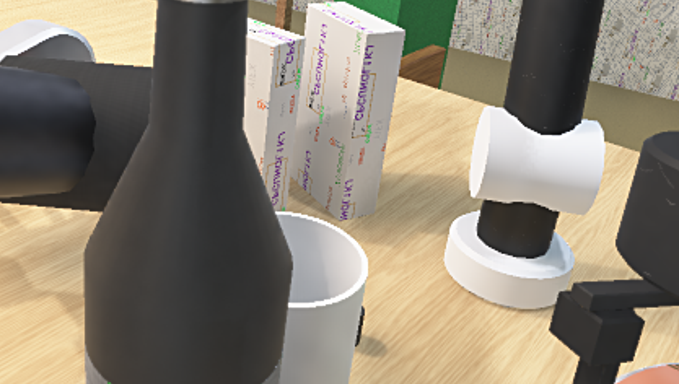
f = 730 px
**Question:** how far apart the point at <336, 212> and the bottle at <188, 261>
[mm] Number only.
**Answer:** 436

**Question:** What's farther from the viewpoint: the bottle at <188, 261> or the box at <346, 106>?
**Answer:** box

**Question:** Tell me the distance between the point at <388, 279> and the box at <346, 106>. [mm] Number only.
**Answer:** 145

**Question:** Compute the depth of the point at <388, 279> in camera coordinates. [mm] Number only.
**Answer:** 599

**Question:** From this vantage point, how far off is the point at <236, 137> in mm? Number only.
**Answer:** 236

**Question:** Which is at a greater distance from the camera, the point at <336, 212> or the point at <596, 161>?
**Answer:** point at <336, 212>

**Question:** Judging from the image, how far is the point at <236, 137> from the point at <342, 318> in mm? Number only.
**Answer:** 172

